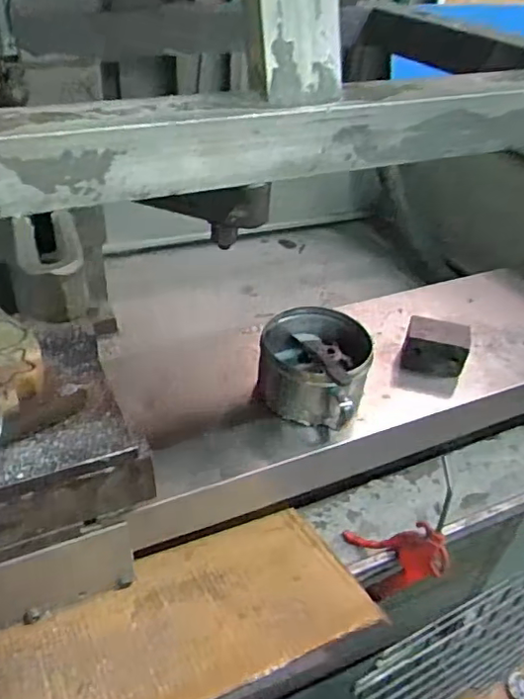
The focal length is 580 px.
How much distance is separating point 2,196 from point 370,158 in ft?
0.715

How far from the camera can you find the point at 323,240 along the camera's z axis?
4.243 ft

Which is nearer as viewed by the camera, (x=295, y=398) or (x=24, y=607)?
(x=24, y=607)

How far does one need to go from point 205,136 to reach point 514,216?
0.911m

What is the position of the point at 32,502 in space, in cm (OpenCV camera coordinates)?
(-19.6, 13.0, 48.6)

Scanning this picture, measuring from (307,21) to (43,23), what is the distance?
1.382 ft

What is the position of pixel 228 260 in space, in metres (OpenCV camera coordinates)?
(-0.070, -0.186, 1.240)

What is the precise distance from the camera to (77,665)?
0.527 meters

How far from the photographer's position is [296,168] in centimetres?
35.7

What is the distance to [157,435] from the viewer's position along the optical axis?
661 millimetres

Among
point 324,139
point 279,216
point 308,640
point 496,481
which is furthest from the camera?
point 279,216

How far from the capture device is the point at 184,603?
59.5 centimetres

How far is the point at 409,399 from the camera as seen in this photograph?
0.746 meters

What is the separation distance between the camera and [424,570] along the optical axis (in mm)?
648

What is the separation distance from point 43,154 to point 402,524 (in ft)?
2.049

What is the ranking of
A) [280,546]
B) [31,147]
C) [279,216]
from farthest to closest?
[279,216] → [280,546] → [31,147]

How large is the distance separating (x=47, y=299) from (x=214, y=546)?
1.520ft

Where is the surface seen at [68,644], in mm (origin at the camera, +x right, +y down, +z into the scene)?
(-187, 285, 547)

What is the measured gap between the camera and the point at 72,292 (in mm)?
266

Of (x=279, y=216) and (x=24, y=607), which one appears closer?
(x=24, y=607)

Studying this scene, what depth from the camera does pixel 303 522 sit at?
71.0 cm

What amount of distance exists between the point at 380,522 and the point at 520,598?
31.2 centimetres

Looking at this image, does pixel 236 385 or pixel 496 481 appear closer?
pixel 236 385
